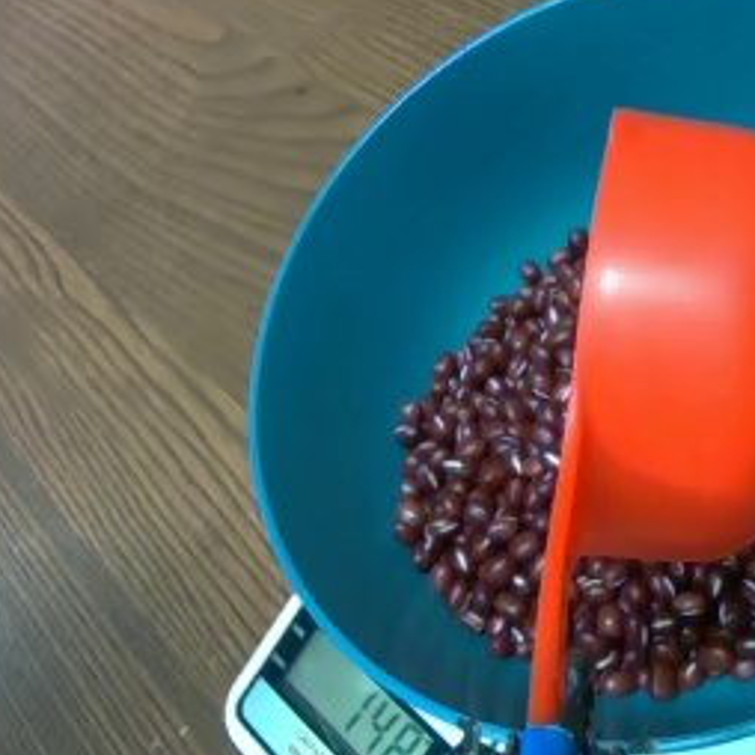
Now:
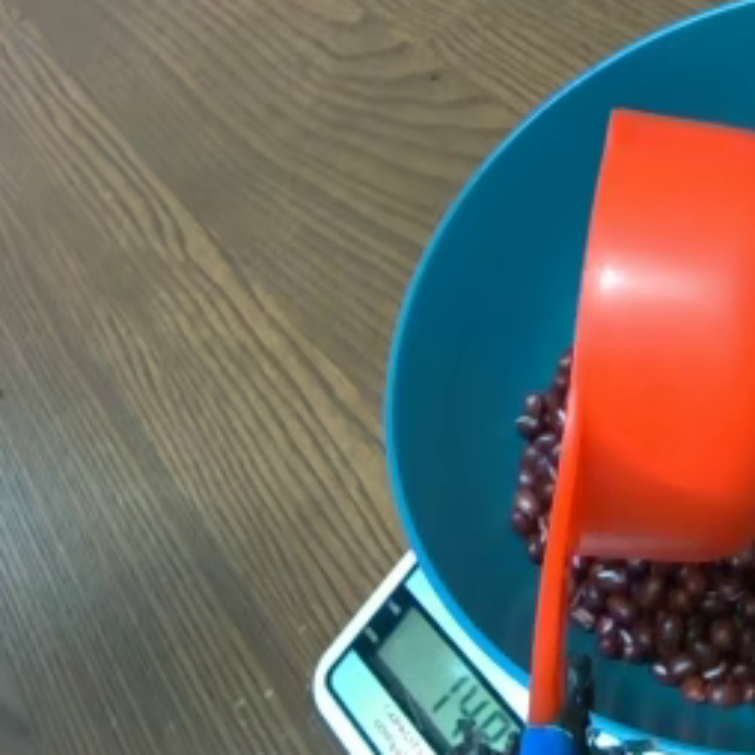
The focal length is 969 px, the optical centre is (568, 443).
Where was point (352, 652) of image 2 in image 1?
[260, 680]
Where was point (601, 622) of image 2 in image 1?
[492, 623]
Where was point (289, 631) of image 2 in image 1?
[199, 665]
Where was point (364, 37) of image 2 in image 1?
[228, 54]
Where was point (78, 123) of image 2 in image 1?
out of view
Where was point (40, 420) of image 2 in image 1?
out of view
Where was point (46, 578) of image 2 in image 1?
out of view
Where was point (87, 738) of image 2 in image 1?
out of view
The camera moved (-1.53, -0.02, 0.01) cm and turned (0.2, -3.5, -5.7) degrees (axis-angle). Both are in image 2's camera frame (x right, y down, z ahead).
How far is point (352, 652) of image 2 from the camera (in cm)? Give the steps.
In image 1: (260, 680)
Lens distortion: small
Corrected for the turn = (260, 680) rotated by (-0.2, 3.5, 5.7) degrees = (302, 651)
Parallax in x = 302 - 352 = -50 px
Pixels from centre = 302 - 568 = -266 px
Depth = (focal length · move right - pixels from centre · move ahead) / parallax = (969 · (-1.53) - (-266) · 0.01) / (-50) = (-1482.57 - (-2.66)) / (-50) = -1479.91 / (-50) = 29.6 cm
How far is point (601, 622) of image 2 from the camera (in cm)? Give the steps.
In image 1: (492, 623)
Lens distortion: small
Corrected for the turn = (492, 623) rotated by (-0.2, 3.5, 5.7) degrees = (534, 620)
Parallax in x = 534 - 601 = -67 px
Pixels from centre = 534 - 568 = -34 px
Depth = (focal length · move right - pixels from centre · move ahead) / parallax = (969 · (-1.53) - (-34) · 0.01) / (-67) = (-1482.57 - (-0.34)) / (-67) = -1482.23 / (-67) = 22.1 cm
